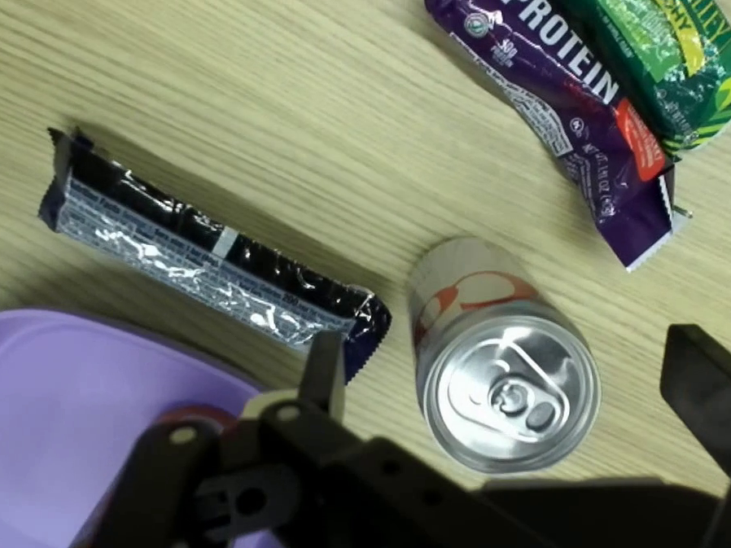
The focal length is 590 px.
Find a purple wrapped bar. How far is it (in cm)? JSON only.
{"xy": [566, 111], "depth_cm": 23.9}
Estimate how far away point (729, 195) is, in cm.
27.0
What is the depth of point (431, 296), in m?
0.220
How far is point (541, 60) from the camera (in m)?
0.223
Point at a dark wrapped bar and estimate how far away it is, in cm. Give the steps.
Pixel: (208, 270)
Opposite edges: (53, 172), (372, 352)
Size in the image = √((372 − 53)² + (352 − 172)²) = 366 px
Actual size ≈ 15.6 cm
Distance from the camera = focal length × actual size ÷ size in the image = 590 × 15.6 ÷ 366 = 25.1 cm
